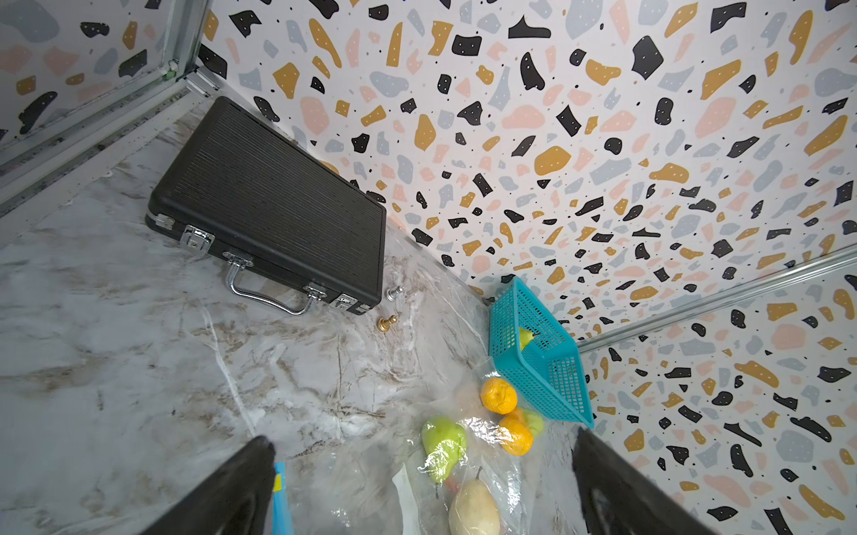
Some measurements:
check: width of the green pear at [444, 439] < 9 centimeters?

yes

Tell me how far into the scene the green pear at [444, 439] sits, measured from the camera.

about 46.2 centimeters

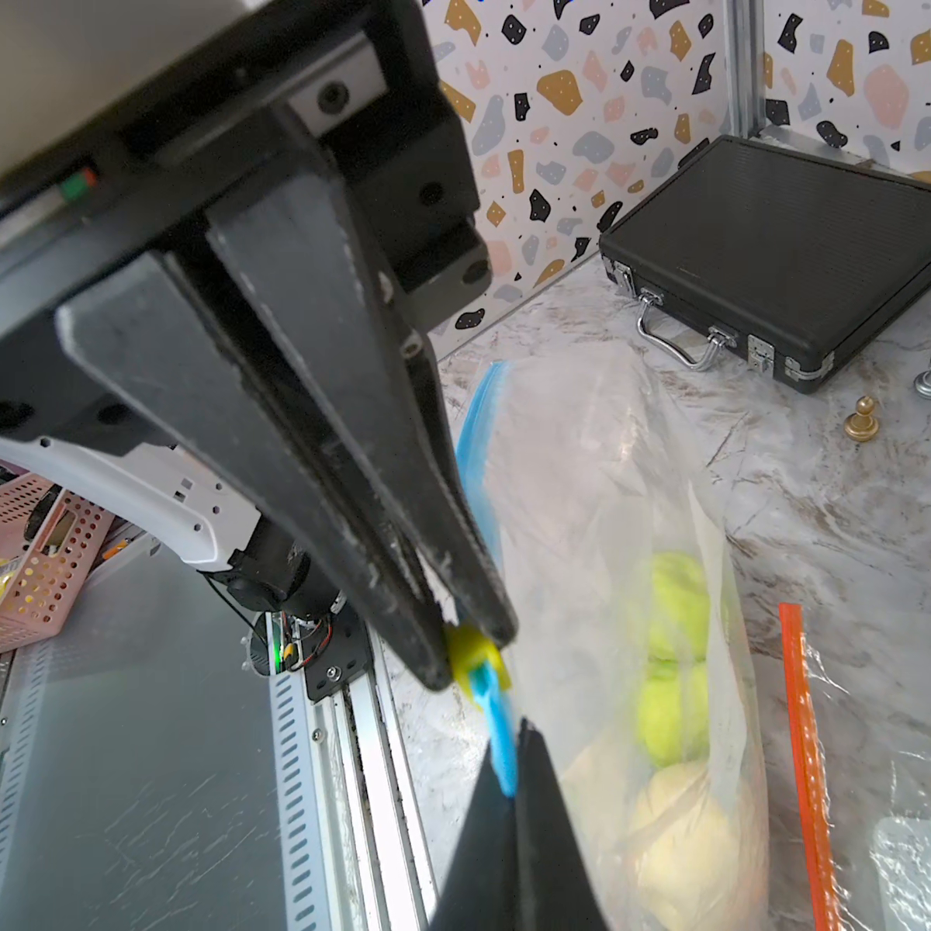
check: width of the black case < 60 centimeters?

yes

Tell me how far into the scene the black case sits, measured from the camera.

about 49.6 centimeters

